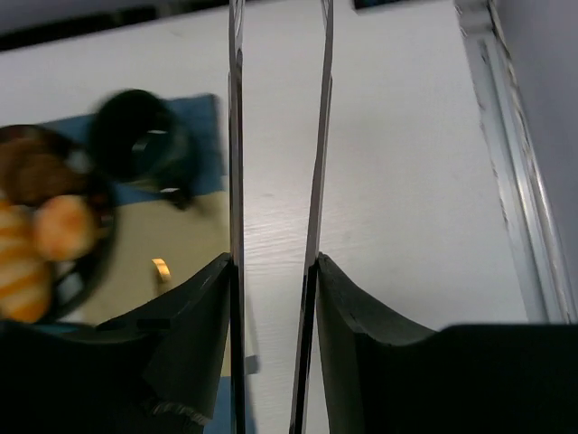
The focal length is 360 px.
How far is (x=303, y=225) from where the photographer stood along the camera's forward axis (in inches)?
15.02

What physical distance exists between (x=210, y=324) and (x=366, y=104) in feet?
1.13

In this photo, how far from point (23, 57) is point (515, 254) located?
2.012 ft

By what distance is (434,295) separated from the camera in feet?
1.19

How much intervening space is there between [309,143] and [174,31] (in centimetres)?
21.5

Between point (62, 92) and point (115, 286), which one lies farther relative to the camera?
point (62, 92)

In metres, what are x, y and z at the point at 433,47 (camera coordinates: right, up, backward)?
(0.161, 0.195, -0.391)

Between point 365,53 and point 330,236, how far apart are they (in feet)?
0.69

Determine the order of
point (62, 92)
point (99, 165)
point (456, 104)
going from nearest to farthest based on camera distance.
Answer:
point (99, 165)
point (456, 104)
point (62, 92)

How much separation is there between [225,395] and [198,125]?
294mm

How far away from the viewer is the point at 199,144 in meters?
0.39

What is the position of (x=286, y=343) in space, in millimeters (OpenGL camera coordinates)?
(-3, -127, -371)

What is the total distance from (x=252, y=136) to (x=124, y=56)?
0.619 ft

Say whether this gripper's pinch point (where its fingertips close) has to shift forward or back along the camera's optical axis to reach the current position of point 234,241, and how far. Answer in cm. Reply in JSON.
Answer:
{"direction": "forward", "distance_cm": 22.3}

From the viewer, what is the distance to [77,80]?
0.42m

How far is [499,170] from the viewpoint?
1.231ft

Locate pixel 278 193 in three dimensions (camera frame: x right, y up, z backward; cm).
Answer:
(-1.2, 3.1, -38.8)

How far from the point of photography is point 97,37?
427 millimetres

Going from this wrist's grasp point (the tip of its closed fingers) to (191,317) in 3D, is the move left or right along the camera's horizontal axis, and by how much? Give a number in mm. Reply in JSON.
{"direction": "left", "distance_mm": 18}

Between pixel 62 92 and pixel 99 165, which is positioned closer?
pixel 99 165

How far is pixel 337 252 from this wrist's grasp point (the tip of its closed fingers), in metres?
0.23

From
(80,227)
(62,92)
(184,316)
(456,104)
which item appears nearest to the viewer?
(184,316)

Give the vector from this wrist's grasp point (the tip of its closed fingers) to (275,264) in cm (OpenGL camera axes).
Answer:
(-0.8, -2.8, -23.0)

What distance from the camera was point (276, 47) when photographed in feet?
1.33

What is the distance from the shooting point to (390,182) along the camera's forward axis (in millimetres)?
379

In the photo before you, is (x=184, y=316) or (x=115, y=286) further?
(x=115, y=286)

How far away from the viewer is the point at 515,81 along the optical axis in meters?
0.39
